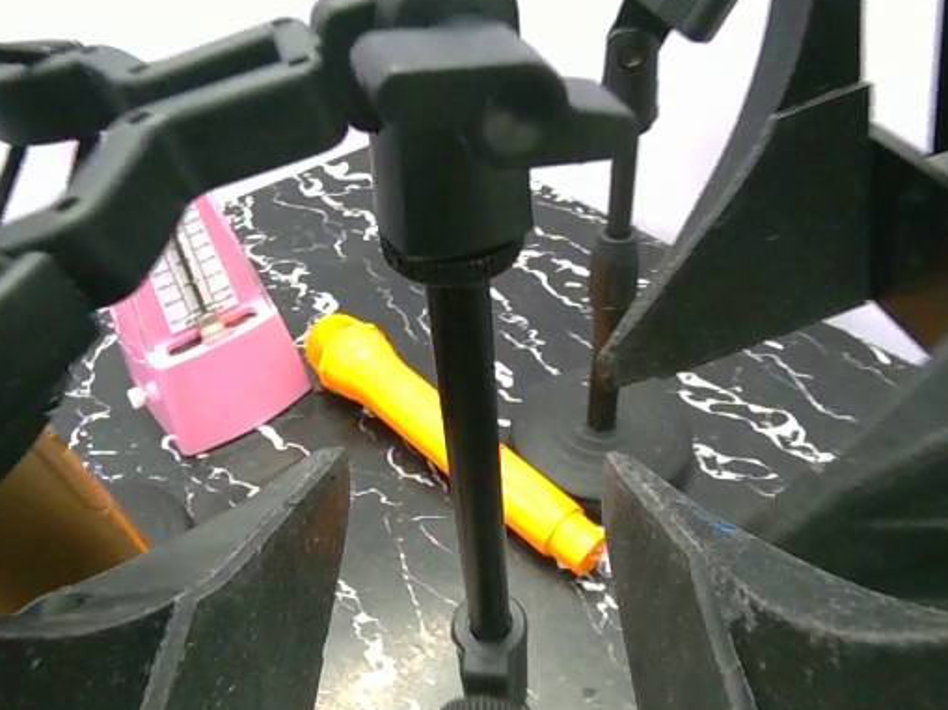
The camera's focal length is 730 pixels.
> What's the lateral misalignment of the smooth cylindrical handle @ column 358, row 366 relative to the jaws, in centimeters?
Maybe 7.5 centimeters to the left.
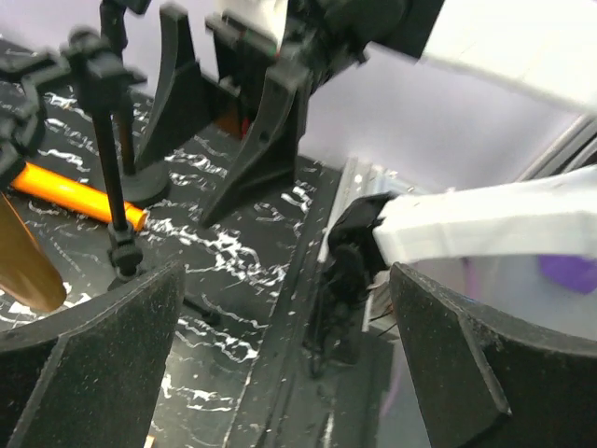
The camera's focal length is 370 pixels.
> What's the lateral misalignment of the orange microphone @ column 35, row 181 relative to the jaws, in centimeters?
Maybe 31.6 centimeters to the left.
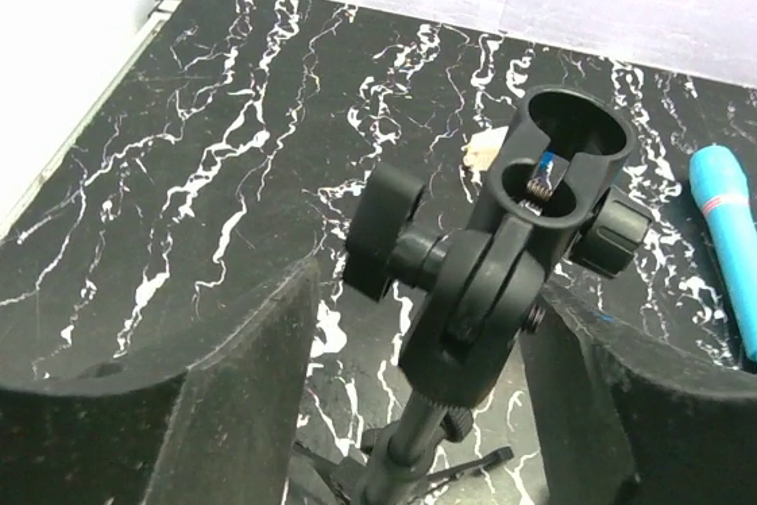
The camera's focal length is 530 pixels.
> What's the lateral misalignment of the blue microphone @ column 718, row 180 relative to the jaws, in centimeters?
Maybe 26.6 centimeters to the right.
